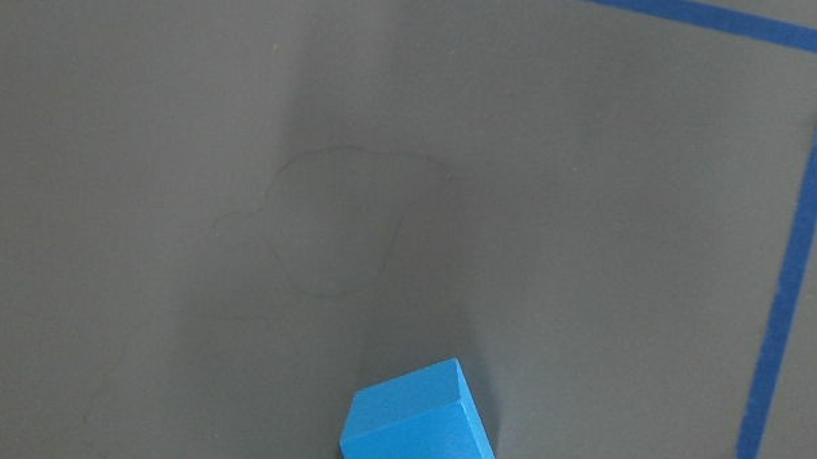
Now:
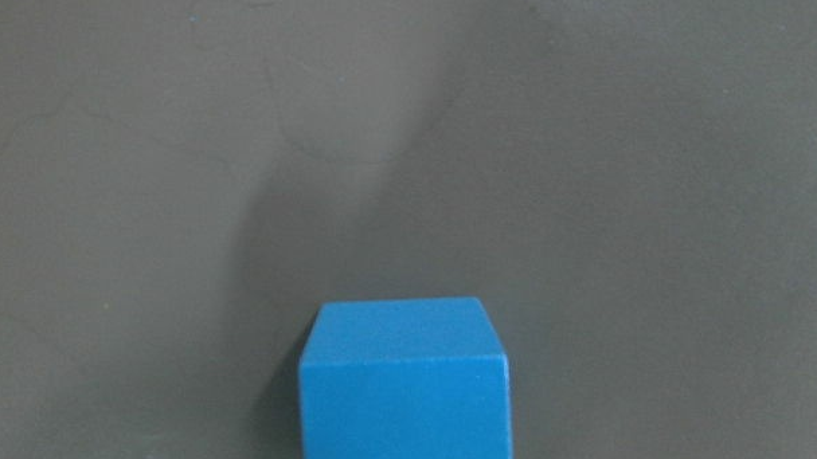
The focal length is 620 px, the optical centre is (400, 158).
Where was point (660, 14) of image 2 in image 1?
[515, 135]
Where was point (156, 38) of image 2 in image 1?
[197, 252]
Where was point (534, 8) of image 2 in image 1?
[431, 158]
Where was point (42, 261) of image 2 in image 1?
[166, 418]
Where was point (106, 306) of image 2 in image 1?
[215, 436]
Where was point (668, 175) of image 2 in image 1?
[557, 238]
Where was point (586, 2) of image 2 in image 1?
[464, 143]
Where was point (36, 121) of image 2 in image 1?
[138, 328]
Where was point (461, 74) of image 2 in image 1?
[398, 215]
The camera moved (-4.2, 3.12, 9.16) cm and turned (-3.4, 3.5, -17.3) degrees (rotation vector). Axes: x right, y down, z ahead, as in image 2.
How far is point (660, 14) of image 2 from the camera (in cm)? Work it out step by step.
Match in image 1: (515, 135)
Lens distortion: small
Corrected for the turn = (515, 135) rotated by (3.4, -3.5, 17.3) degrees = (484, 128)
Shift in x = 484 - 660 = -176 px
Pixels from centre = 484 - 400 = 84 px
Depth = (focal length * move right - pixels from centre * move ahead) / shift = (620 * (-4.2) - 84 * 9.16) / (-176) = (-2604 - 769.44) / (-176) = -3373.44 / (-176) = 19.2 cm
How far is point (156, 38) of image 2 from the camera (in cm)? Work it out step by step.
Match in image 1: (197, 252)
Lens distortion: small
Corrected for the turn = (197, 252) rotated by (3.4, -3.5, 17.3) degrees = (142, 146)
Shift in y = 146 - 38 = 108 px
Pixels from centre = 146 - 158 = -12 px
Depth = (focal length * move down - pixels from centre * move ahead) / shift = (620 * 3.12 - (-12) * 9.16) / 108 = (1934.4 - (-109.92)) / 108 = 2044.32 / 108 = 18.9 cm
